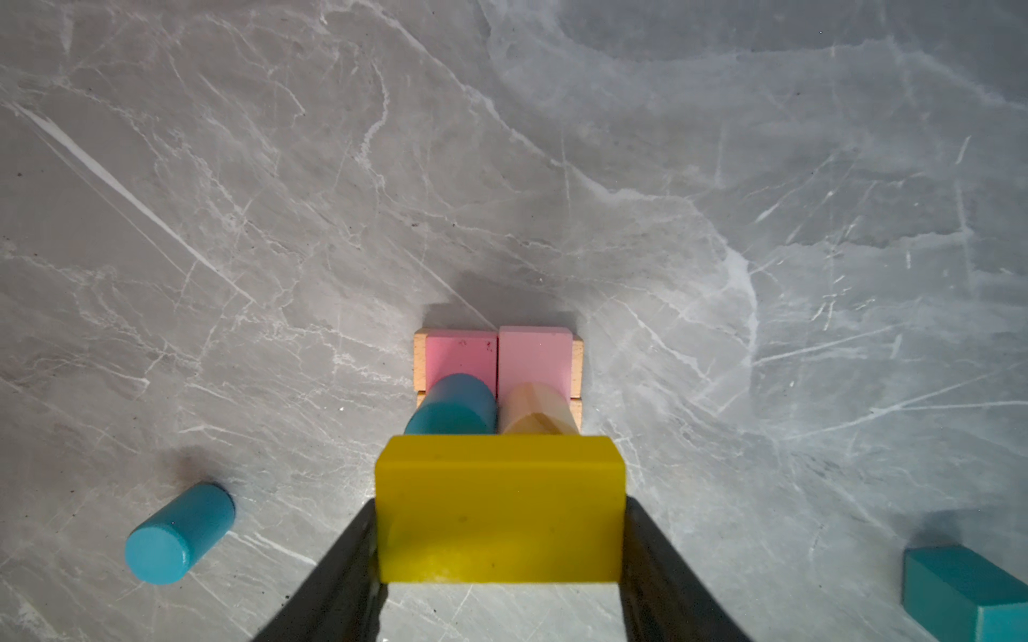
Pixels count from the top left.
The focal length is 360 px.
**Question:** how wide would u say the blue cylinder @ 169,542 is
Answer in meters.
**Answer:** I'd put it at 0.027 m.

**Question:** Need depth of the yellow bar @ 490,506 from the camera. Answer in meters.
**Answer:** It's about 0.086 m away.

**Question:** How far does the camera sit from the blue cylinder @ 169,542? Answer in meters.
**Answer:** Maybe 0.158 m.

